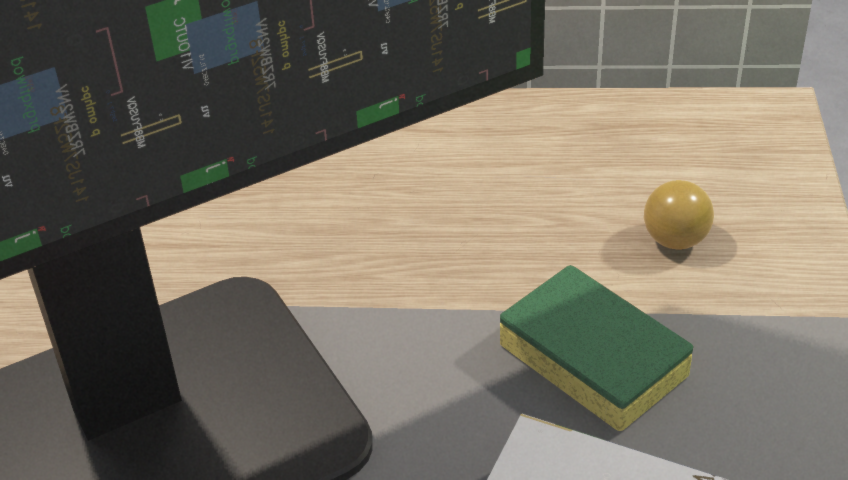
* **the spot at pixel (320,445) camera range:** 73.0cm
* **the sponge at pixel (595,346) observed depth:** 75.5cm
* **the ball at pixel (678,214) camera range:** 82.0cm
